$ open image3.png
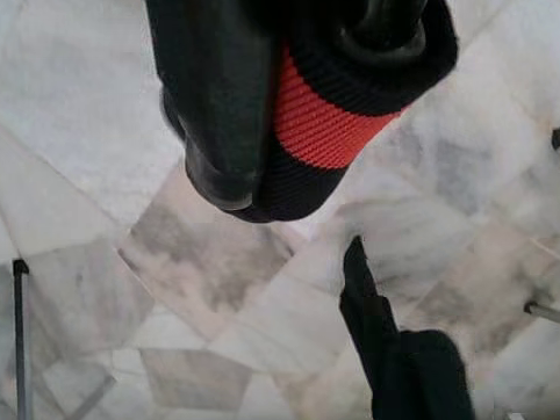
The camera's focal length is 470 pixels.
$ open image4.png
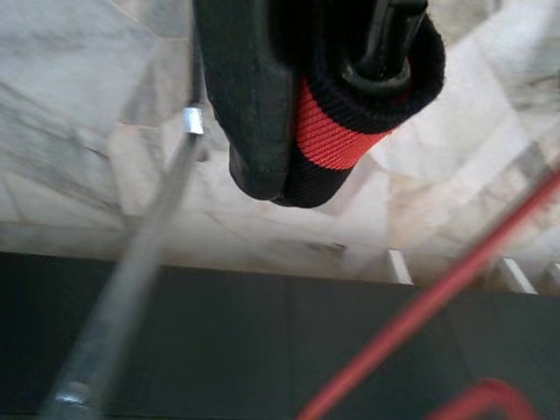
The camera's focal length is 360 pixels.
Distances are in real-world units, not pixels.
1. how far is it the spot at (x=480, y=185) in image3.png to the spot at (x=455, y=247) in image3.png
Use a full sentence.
A string stretched from the spot at (x=480, y=185) in image3.png to the spot at (x=455, y=247) in image3.png would measure 13.5 cm.
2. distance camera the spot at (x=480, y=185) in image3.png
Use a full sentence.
In camera coordinates, the spot at (x=480, y=185) in image3.png has a depth of 94.4 cm.
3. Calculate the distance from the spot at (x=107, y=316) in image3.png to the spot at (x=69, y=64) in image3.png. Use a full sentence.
distance from the spot at (x=107, y=316) in image3.png to the spot at (x=69, y=64) in image3.png is roughly 48.9 cm
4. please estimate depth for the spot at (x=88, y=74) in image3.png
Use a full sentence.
The depth at the spot at (x=88, y=74) in image3.png is 82.1 cm.
